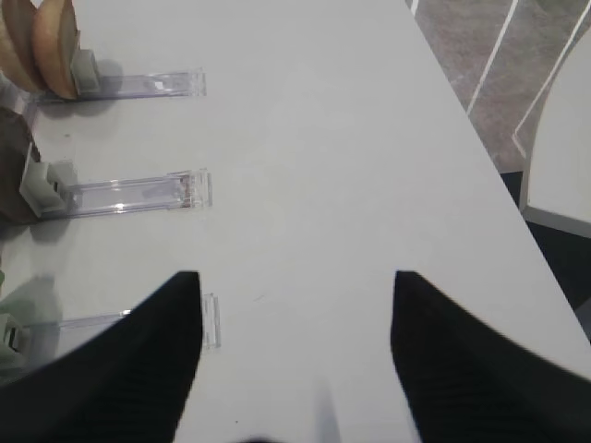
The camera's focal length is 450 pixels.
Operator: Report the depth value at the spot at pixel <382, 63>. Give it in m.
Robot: The spot at pixel <382, 63> sits about 0.529 meters away.
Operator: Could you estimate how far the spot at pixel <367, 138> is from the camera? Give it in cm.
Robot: Depth: 45.3 centimeters.
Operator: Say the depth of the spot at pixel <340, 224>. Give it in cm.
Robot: I'd say 38.8 centimeters.
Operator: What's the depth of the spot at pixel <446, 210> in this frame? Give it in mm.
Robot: Roughly 402 millimeters.
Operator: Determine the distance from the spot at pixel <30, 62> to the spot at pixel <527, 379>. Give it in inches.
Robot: Around 17.9 inches, point to point.
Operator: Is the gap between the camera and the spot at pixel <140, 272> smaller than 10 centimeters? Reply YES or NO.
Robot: NO
